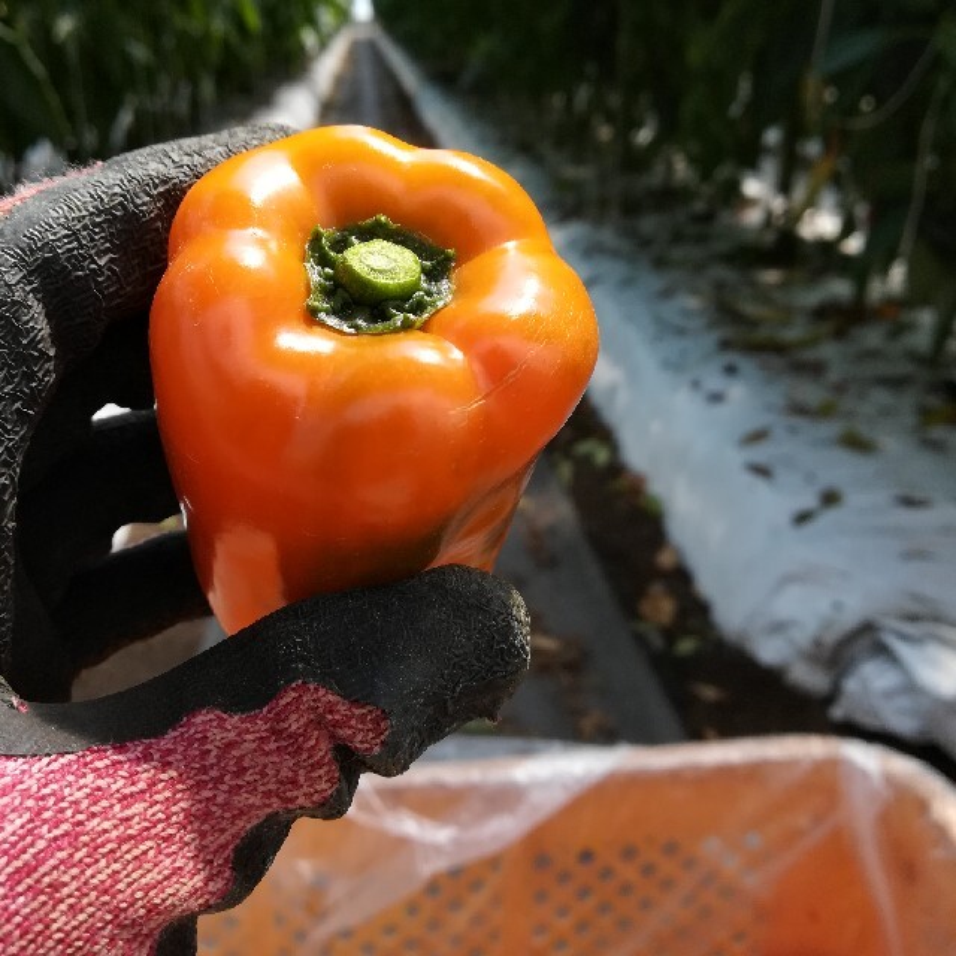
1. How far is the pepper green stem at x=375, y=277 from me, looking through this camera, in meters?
Approx. 0.269 m
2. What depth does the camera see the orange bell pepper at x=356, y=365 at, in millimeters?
Approx. 264 mm
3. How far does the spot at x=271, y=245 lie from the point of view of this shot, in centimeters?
Approx. 27.2 cm
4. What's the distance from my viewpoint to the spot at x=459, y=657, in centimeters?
Approx. 26.5 cm
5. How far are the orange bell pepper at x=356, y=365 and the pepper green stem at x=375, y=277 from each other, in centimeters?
Approx. 1.7 cm
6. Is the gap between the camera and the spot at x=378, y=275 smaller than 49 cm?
Yes
